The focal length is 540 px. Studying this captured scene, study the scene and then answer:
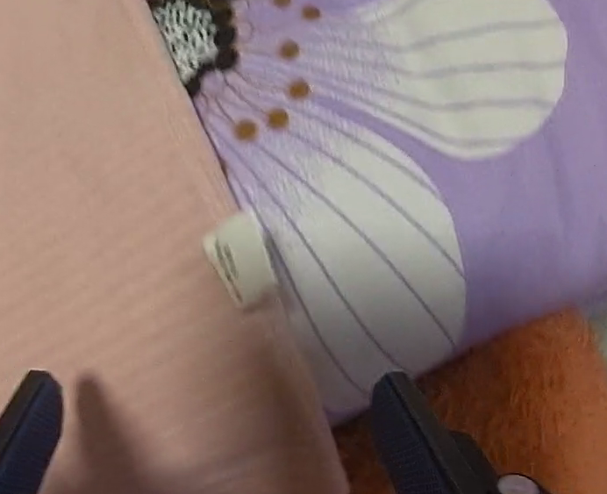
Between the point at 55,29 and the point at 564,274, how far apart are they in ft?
0.585

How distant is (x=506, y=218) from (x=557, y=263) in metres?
0.022

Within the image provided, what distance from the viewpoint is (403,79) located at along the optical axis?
0.467 feet

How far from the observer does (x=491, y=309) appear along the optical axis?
0.141 m

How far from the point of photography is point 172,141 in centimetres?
13.6

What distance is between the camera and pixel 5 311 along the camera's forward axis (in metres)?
0.130

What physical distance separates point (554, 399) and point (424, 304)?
59 mm

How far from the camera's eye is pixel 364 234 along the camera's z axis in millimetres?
135

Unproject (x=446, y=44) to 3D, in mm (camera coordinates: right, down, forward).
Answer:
(42, -57, 144)

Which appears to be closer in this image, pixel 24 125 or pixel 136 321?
pixel 136 321

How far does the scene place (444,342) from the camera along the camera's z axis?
0.141m

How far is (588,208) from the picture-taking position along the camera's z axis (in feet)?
0.452

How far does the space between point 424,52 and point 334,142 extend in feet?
0.128

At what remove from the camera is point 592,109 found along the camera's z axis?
0.450 ft

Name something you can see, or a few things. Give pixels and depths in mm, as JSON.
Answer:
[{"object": "white care label", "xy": [239, 267], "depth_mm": 125}]

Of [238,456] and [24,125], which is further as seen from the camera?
[24,125]

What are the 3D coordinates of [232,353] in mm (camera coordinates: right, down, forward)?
(-16, 25, 125)
